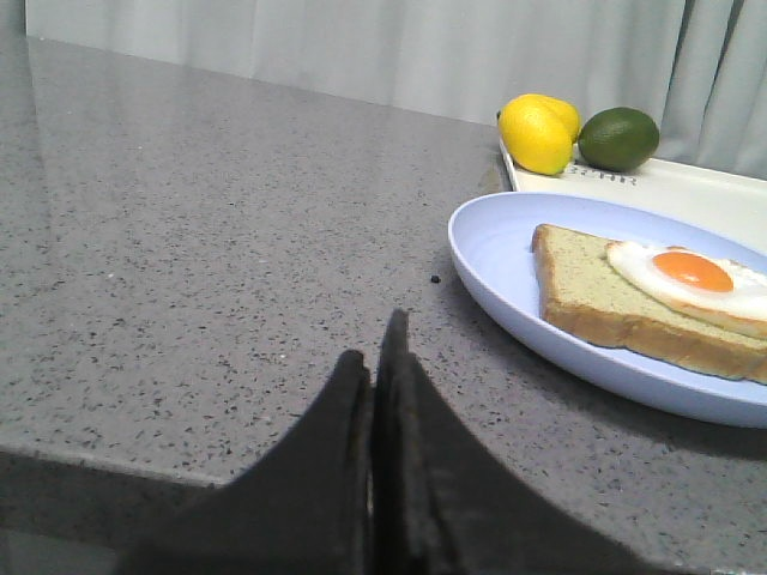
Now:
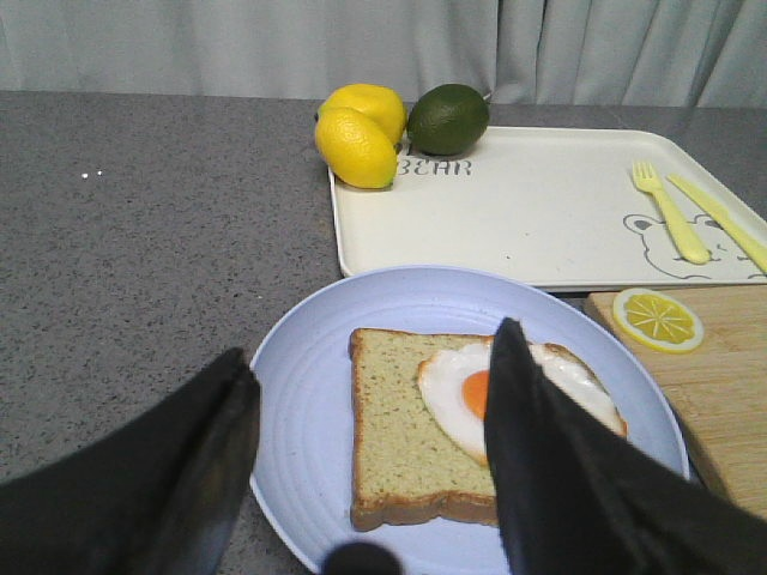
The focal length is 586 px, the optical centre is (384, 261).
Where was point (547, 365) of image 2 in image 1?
[733, 271]
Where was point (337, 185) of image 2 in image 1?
[512, 163]
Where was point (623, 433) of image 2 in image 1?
out of view
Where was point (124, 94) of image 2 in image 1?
[329, 95]
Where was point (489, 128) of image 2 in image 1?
[652, 160]
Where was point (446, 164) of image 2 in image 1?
[611, 176]
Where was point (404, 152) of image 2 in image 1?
[572, 161]
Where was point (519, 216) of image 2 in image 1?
[687, 215]
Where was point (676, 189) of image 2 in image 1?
out of view
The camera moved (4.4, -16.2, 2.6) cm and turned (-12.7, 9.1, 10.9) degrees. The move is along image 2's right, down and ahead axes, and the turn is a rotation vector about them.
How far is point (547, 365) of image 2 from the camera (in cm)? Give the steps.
Same point in image 1: (733, 271)
Lens distortion: small
Corrected for the turn = (733, 271) rotated by (12.7, -9.1, -10.9) degrees = (610, 89)
Shift in y = 89 - 365 = -276 px
Pixels from centre = 89 - 261 = -172 px
Depth = (focal length * move down - pixels from centre * move ahead) / shift = (586 * (-16.2) - (-172) * 2.6) / (-276) = (-9493.2 - (-447.2)) / (-276) = -9046 / (-276) = 32.8 cm
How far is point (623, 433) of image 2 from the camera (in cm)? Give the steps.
Same point in image 1: out of view, so can't triangulate
Estimated depth: about 30.9 cm
